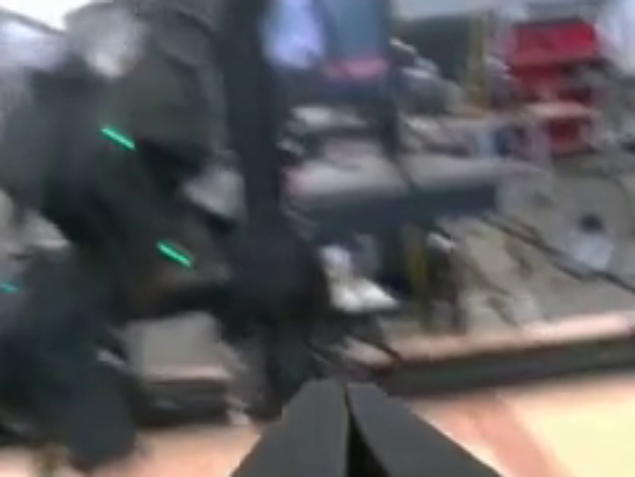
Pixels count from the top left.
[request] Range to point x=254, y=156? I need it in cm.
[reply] 69.6 cm
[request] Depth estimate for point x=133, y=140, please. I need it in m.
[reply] 0.421 m
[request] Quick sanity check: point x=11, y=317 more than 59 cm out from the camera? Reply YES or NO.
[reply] NO
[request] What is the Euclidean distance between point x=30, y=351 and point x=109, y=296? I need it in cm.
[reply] 4.7 cm
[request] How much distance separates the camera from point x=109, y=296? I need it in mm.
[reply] 426 mm
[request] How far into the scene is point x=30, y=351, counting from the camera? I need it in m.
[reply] 0.415 m
